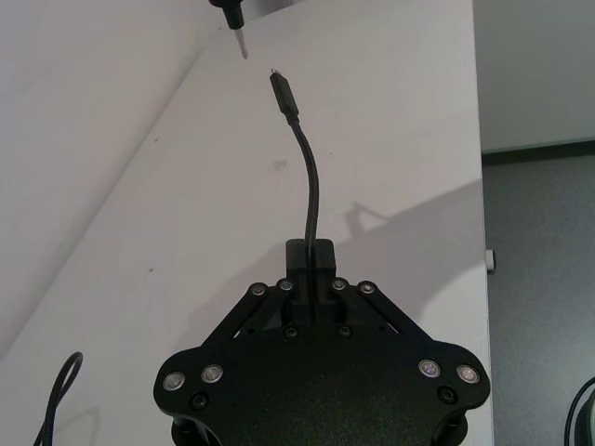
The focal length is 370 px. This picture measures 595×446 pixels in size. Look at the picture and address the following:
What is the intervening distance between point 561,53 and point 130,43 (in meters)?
0.940

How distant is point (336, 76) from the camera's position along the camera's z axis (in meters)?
0.531

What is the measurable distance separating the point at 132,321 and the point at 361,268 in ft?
0.818

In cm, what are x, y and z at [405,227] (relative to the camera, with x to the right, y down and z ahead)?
(9.5, 0.2, 31.8)

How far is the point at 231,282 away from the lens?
1.218ft

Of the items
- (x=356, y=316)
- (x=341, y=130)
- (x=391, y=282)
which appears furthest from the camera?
(x=341, y=130)

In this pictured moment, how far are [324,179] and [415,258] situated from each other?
0.144 m

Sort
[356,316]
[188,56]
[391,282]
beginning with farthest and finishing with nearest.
[188,56]
[391,282]
[356,316]

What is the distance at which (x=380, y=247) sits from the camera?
0.315m

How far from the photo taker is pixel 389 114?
0.428 metres

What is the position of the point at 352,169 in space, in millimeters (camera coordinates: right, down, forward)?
(60, -59, 393)

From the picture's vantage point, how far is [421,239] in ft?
1.000

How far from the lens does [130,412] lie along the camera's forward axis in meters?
0.321

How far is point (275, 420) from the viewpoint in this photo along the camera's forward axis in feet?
0.310

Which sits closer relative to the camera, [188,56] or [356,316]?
[356,316]

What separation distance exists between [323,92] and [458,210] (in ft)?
0.943

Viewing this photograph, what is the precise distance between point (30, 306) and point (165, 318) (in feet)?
0.860

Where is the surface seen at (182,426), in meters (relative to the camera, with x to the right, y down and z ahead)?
(-0.032, 0.057, 0.102)

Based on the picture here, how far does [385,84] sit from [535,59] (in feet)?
2.107

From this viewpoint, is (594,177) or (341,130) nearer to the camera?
(341,130)

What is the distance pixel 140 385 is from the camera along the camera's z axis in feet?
1.095

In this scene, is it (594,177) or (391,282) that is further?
(594,177)

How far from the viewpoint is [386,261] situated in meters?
0.305
